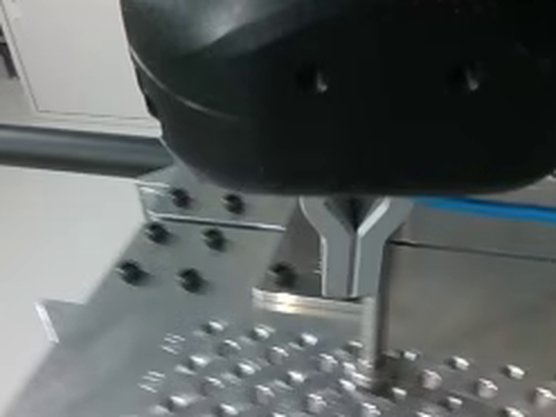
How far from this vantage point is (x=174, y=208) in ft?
1.177

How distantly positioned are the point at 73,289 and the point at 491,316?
1.183 m

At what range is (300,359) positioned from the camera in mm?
269

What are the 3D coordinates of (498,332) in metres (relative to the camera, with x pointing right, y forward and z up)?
(0.089, 0.272, -0.050)

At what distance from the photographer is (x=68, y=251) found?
1.448 meters

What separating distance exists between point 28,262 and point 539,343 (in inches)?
51.86

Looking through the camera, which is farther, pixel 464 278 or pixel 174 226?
pixel 174 226

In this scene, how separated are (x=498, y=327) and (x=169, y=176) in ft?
0.711

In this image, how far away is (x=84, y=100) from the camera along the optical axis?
1833mm

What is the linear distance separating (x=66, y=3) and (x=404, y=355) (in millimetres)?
1603

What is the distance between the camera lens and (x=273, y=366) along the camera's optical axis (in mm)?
267

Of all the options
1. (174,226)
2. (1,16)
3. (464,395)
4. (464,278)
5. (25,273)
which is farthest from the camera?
(1,16)

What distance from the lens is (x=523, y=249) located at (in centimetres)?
31.2

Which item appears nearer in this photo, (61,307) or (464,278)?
(464,278)

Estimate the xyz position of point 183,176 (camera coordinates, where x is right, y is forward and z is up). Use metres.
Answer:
(-0.052, 0.383, 0.017)

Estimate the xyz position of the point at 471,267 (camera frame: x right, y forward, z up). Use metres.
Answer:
(0.087, 0.305, -0.026)

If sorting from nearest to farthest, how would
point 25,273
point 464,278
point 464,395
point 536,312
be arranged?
1. point 464,395
2. point 536,312
3. point 464,278
4. point 25,273

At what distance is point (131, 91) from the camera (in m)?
1.774

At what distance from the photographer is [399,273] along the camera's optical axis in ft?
0.999

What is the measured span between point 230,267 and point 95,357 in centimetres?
7.3

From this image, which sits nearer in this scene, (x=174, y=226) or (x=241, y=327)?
(x=241, y=327)

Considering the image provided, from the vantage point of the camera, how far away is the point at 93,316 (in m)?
0.298

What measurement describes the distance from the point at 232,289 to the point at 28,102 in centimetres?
181.7
